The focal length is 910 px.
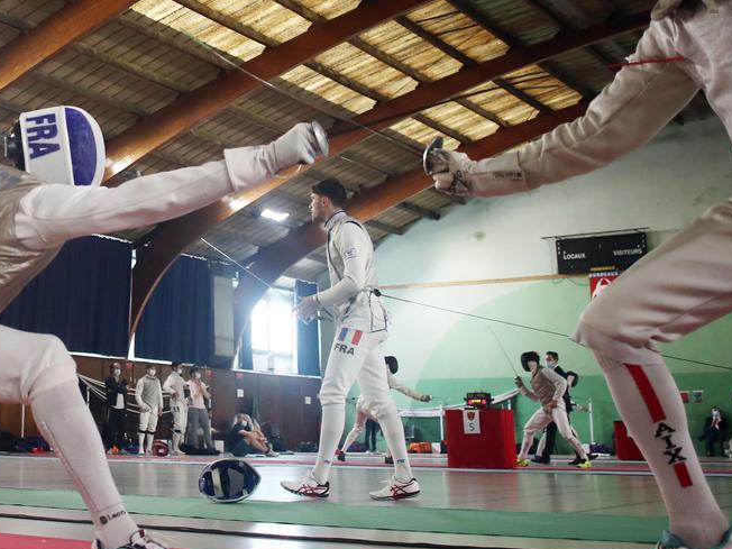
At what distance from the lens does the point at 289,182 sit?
59.2 feet

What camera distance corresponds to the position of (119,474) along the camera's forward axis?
808cm

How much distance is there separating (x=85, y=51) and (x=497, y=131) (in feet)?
28.4

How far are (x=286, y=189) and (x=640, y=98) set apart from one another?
52.6 ft

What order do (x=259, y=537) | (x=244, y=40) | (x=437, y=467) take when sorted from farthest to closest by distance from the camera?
(x=244, y=40) > (x=437, y=467) > (x=259, y=537)

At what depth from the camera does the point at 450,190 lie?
8.08 ft

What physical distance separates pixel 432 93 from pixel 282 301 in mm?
8780

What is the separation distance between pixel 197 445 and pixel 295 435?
23.2ft

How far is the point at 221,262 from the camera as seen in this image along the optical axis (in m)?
20.6

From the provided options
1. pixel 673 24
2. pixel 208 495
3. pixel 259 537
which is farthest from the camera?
pixel 208 495

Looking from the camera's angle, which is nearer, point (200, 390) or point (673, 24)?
point (673, 24)

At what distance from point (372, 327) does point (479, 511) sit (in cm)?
138

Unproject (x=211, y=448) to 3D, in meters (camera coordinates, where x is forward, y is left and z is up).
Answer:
(15.31, 2.62, -2.93)

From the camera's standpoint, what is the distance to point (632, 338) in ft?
6.68

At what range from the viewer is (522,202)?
65.0 feet

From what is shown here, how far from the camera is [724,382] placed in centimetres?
1732

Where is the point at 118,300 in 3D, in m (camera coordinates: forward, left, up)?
(17.85, 4.95, -0.52)

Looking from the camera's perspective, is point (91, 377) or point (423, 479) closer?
point (423, 479)

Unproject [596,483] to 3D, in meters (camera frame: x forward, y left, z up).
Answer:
(7.25, -1.77, -1.61)

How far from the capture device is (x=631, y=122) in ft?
7.41

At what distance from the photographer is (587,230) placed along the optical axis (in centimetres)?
1908

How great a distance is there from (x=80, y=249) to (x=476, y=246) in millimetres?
8572

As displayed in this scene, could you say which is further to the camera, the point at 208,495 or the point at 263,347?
the point at 263,347
